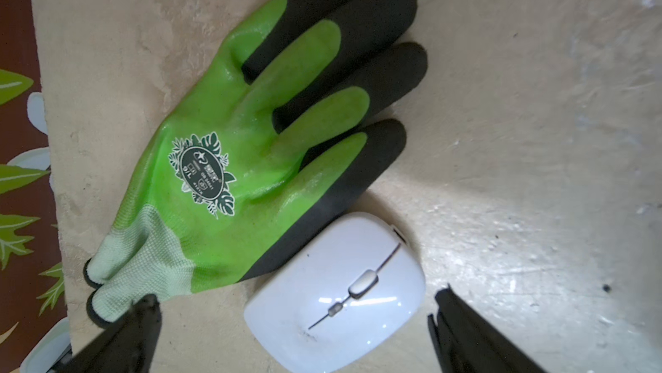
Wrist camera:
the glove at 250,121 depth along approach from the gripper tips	62 mm
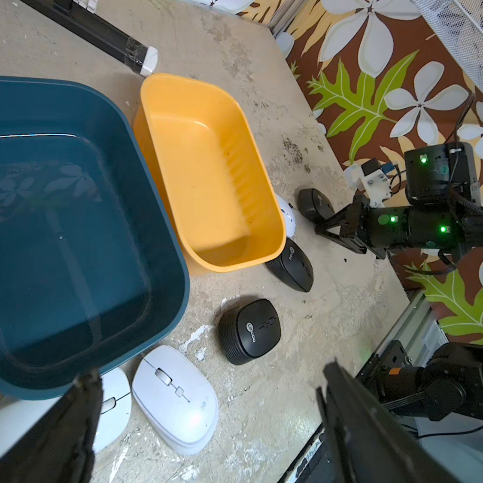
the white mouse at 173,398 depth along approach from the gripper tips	105 mm
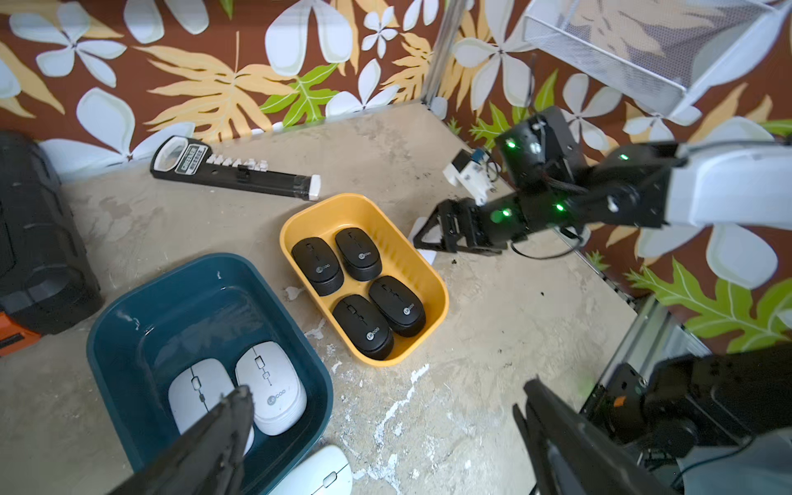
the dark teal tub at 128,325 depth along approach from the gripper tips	179 mm
